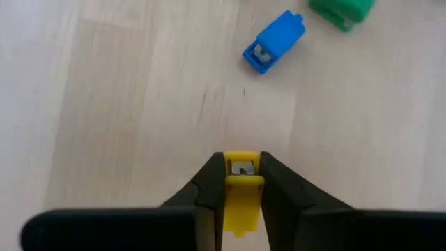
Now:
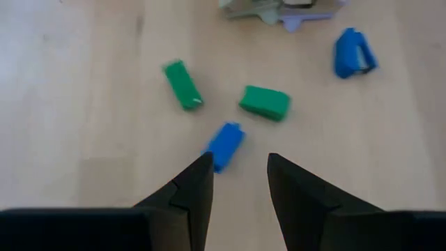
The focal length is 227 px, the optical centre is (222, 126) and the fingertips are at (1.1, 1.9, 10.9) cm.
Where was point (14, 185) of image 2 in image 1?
out of view
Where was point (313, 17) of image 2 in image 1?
out of view
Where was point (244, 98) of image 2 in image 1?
out of view
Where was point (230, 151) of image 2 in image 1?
[286, 46]
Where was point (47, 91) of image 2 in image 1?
out of view
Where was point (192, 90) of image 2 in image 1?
out of view
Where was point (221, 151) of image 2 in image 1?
[275, 42]
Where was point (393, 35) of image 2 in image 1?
out of view
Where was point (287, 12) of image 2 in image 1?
out of view
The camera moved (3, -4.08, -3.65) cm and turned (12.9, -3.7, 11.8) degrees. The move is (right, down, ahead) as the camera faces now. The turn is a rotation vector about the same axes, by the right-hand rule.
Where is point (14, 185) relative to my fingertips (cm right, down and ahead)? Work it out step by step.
In image 1: out of view, so can't triangulate
Depth by eye: about 17.7 cm
Right of the camera: about -16.4 cm
Down from the camera: about 4.7 cm
Offset = (right, down, depth) - fingertips = (-16.4, 4.7, 17.7) - (1.1, 1.9, 10.9) = (-17.5, 2.8, 6.8) cm
Between the fingers? no
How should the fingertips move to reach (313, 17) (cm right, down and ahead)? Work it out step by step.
In image 1: out of view, so can't triangulate
Depth by eye: about 20.5 cm
Right of the camera: about 8.4 cm
Down from the camera: about -9.9 cm
Offset = (right, down, depth) - fingertips = (8.4, -9.9, 20.5) - (1.1, 1.9, 10.9) = (7.3, -11.8, 9.6) cm
Between the fingers? no
